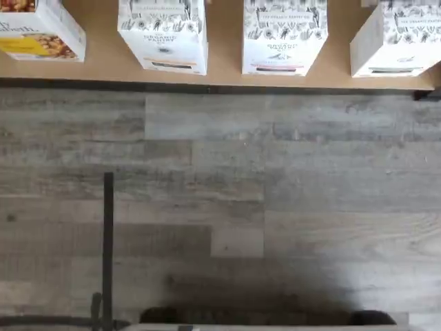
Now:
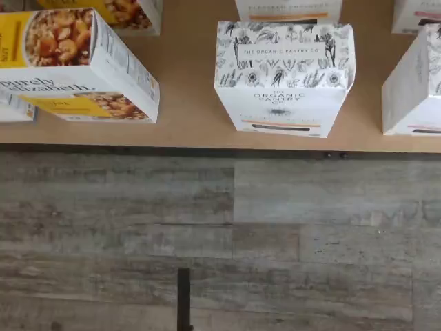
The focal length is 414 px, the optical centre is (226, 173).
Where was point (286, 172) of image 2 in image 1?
[183, 103]
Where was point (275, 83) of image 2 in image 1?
[155, 28]
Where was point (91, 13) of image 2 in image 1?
out of view
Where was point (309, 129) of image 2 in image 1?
[190, 67]
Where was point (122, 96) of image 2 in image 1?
[57, 37]
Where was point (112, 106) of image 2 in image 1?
[50, 45]
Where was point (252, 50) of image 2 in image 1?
[141, 6]
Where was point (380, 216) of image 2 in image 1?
[245, 134]
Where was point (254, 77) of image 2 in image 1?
[142, 24]
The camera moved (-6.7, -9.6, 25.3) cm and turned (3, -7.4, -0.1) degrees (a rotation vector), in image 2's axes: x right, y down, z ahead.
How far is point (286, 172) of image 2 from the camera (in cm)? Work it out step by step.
In image 1: (183, 103)
Lens distortion: small
Without the rotation = (183, 103) rotated by (-3, 7.4, 0.1) degrees = (237, 125)
Parallax in x = 237 − 286 = -49 px
Pixels from centre = 237 − 226 = 11 px
Depth = (focal length × move right − pixels from centre × move ahead) ÷ parallax = (414 × (-6.7) − 11 × 25.3) ÷ (-49) = (-2773.8 − 278.3) ÷ (-49) = -3052.1 ÷ (-49) = 62.3 cm
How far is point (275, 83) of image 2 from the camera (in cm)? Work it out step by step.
In image 1: (155, 28)
Lens distortion: small
Without the rotation = (155, 28) rotated by (-3, 7.4, 0.1) degrees = (210, 54)
Parallax in x = 210 − 275 = -65 px
Pixels from centre = 210 − 226 = -16 px
Depth = (focal length × move right − pixels from centre × move ahead) ÷ parallax = (414 × (-6.7) − (-16) × 25.3) ÷ (-65) = (-2773.8 − (-404.8)) ÷ (-65) = -2369 ÷ (-65) = 36.4 cm
